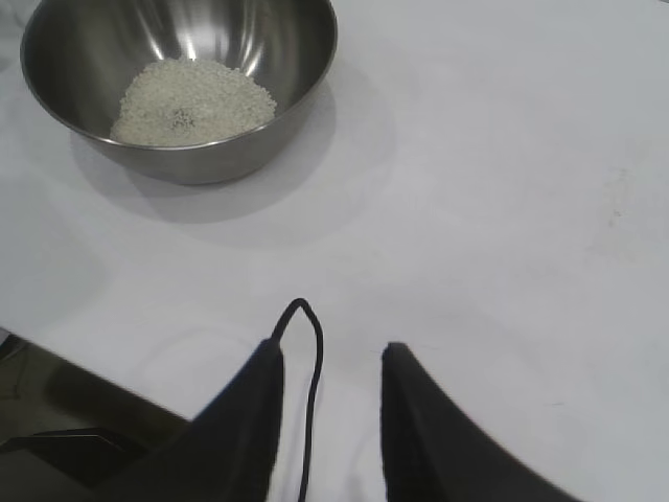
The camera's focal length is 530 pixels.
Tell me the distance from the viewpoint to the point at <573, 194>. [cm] approx. 33.9 cm
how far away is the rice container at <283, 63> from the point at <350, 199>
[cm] approx. 10.3 cm
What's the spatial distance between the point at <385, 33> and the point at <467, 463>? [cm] approx. 38.0 cm
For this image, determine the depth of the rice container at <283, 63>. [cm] approx. 35.2 cm
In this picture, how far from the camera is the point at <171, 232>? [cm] approx. 31.2 cm
